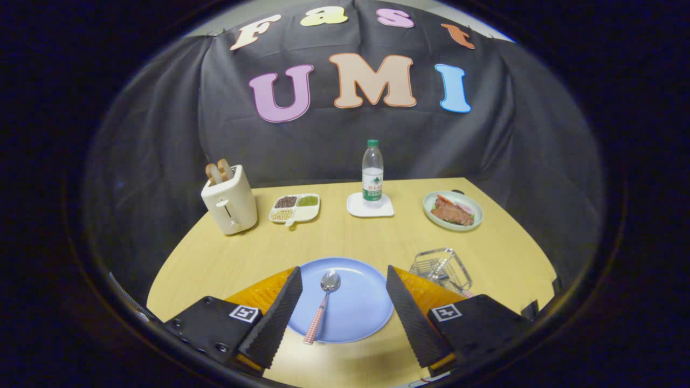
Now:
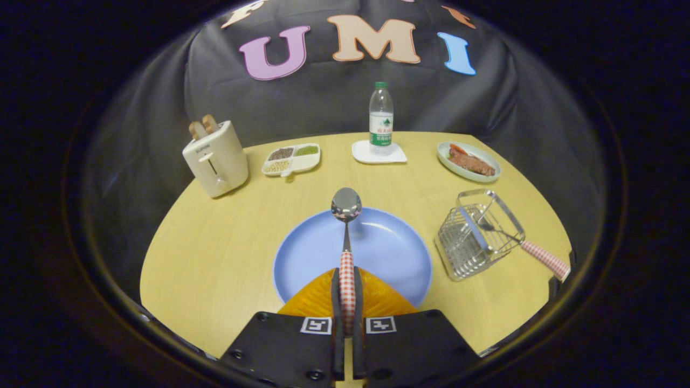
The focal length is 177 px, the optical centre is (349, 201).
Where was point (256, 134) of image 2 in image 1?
[264, 176]
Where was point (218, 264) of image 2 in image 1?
[230, 291]
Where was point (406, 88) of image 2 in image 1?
[402, 134]
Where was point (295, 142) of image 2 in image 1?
[298, 190]
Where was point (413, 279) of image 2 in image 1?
[379, 315]
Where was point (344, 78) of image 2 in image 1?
[344, 124]
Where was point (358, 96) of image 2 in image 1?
[357, 143]
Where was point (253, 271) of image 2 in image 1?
hidden
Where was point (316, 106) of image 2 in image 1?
[319, 155]
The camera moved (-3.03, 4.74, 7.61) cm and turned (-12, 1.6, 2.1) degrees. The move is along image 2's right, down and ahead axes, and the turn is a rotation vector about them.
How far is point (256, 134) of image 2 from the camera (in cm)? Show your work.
In image 1: (264, 176)
Lens distortion: too large to triangulate
Estimated depth ~ 60.3 cm
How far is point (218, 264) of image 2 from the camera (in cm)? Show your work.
In image 1: (230, 291)
Lens distortion: too large to triangulate
Estimated depth ~ 21.5 cm
